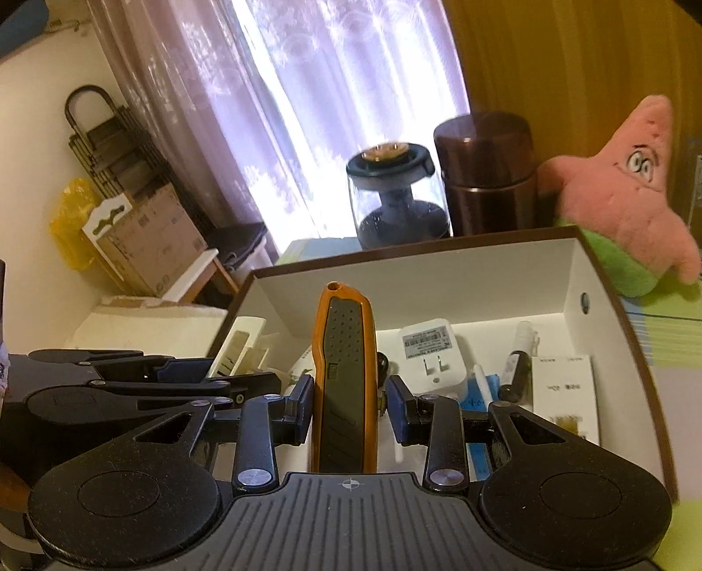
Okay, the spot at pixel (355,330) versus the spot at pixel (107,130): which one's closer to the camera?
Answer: The spot at pixel (355,330) is in front.
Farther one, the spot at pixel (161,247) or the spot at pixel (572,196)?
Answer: The spot at pixel (161,247), I'd say.
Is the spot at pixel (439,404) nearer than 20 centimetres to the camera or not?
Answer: yes
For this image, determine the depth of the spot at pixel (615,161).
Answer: Close to 24.7 centimetres.
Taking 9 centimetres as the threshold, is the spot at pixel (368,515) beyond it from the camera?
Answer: no
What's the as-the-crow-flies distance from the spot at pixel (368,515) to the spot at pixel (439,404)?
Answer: It comes to 5.1 centimetres.
